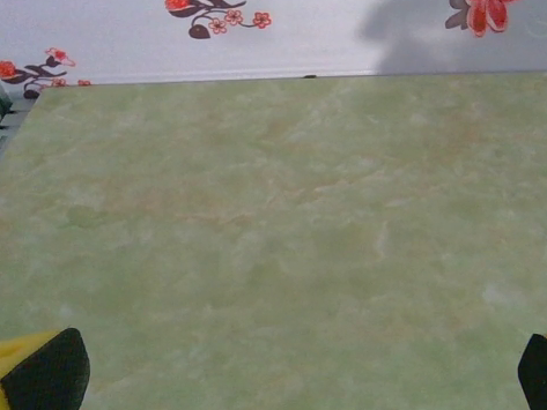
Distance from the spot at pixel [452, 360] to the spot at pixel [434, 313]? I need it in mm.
38 mm.
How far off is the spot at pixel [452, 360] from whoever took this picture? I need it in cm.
32.7 cm.
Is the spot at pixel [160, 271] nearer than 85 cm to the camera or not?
Yes.
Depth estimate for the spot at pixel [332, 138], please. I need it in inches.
19.2 in.
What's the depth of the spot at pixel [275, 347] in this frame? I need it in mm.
345 mm.
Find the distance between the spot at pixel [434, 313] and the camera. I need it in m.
0.351 m.
